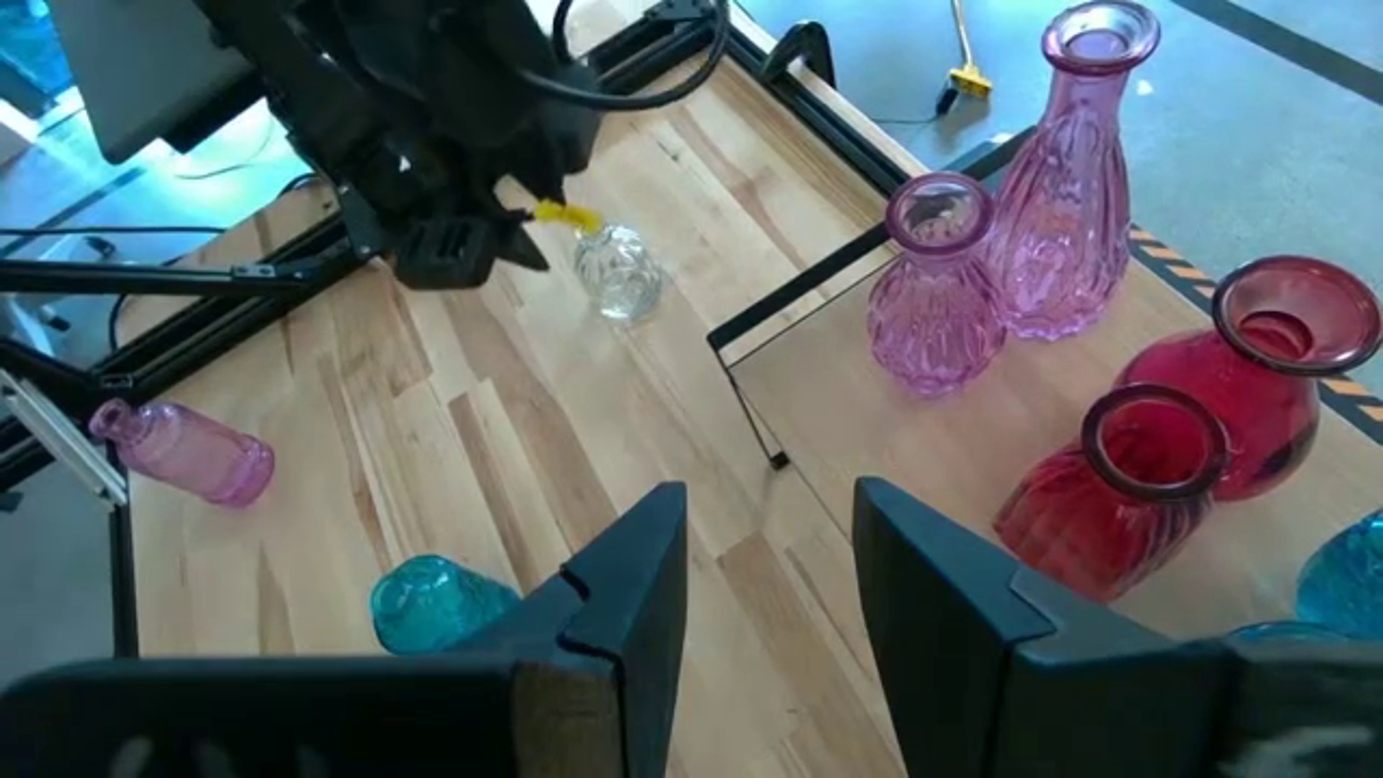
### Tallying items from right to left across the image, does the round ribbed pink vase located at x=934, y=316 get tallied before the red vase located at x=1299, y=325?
no

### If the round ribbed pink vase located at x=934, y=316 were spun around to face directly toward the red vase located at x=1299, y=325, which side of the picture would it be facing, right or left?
right

